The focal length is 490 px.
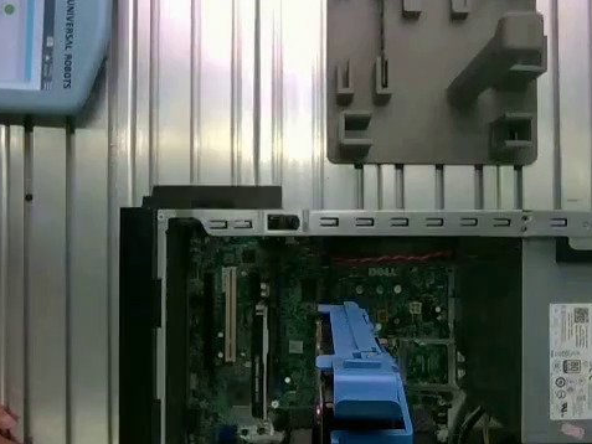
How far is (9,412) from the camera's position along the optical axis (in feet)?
1.556

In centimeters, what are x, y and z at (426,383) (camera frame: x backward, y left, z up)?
(-44.9, -12.2, -15.2)

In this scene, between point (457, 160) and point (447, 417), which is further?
point (457, 160)

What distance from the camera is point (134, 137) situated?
0.492m

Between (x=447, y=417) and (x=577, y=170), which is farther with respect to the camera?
(x=577, y=170)

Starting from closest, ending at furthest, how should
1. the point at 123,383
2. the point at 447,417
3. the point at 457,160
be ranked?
the point at 123,383, the point at 447,417, the point at 457,160

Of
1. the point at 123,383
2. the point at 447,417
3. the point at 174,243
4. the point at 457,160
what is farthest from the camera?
the point at 457,160

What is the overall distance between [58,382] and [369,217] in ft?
1.179

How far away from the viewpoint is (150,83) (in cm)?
49.5

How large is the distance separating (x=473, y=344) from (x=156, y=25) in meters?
0.423

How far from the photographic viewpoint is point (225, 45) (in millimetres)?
495

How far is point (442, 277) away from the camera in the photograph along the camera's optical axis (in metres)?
0.457

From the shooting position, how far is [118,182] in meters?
0.489

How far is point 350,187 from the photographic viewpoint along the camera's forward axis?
0.484m

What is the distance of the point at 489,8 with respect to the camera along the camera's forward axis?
48.0 cm

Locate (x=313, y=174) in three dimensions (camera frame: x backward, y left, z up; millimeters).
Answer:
(-485, -18, 46)

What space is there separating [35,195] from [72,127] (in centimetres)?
7.5

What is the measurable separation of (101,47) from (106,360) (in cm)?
29.1

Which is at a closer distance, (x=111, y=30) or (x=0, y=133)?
(x=111, y=30)

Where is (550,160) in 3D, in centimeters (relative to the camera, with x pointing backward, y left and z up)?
(-48.1, -25.6, 6.2)

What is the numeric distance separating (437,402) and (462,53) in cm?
33.7

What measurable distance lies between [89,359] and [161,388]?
20.9cm

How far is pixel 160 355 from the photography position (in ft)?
1.008
